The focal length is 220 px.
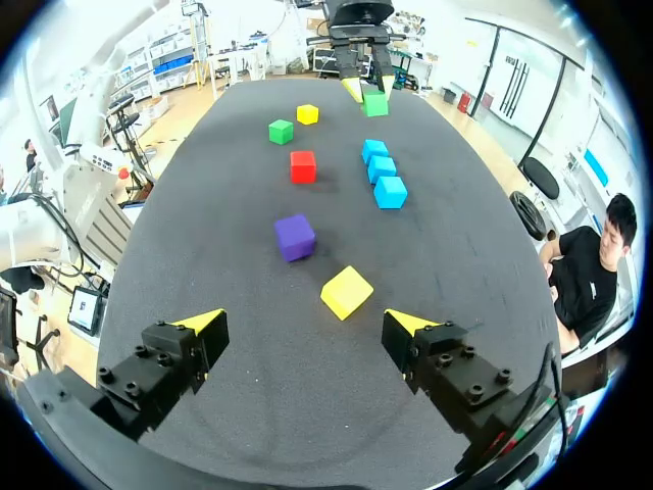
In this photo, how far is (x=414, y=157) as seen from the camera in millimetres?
336

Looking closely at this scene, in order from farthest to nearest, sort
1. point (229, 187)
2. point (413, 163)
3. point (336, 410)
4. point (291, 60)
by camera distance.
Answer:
1. point (291, 60)
2. point (413, 163)
3. point (229, 187)
4. point (336, 410)

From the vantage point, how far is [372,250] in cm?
22.3

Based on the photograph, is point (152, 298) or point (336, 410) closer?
point (336, 410)

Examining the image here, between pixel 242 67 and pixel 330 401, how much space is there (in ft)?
13.937

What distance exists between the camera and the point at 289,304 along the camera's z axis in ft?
0.612

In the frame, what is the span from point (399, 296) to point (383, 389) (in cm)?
9.2

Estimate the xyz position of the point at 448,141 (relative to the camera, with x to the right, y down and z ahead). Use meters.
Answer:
(0.324, -0.231, 0.403)

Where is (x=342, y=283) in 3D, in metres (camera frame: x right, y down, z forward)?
(0.023, 0.036, 0.168)

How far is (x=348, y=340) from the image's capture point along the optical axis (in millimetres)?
170

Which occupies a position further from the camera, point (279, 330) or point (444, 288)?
point (444, 288)

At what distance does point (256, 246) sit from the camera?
219 millimetres

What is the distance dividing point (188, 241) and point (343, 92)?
56.1 cm

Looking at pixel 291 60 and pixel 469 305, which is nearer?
pixel 469 305

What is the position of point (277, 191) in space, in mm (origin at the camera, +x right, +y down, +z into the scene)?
(-45, -58, 264)

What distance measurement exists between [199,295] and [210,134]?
320 millimetres

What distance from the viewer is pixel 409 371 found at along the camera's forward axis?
0.068 metres

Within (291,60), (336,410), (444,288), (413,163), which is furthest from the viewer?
(291,60)

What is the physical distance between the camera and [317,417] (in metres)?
0.130

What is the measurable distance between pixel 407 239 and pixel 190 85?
4.940 meters

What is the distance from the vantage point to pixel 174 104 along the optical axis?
7.899ft

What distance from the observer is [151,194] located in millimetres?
258

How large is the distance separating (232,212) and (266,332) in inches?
5.64
